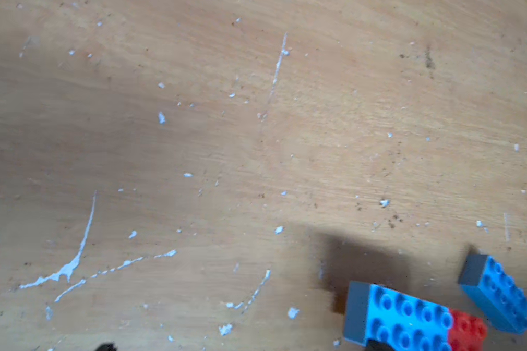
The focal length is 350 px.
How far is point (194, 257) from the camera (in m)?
0.222
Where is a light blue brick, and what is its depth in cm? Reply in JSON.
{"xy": [388, 316], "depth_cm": 20.4}
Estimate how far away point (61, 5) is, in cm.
21.7
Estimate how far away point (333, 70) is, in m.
0.298
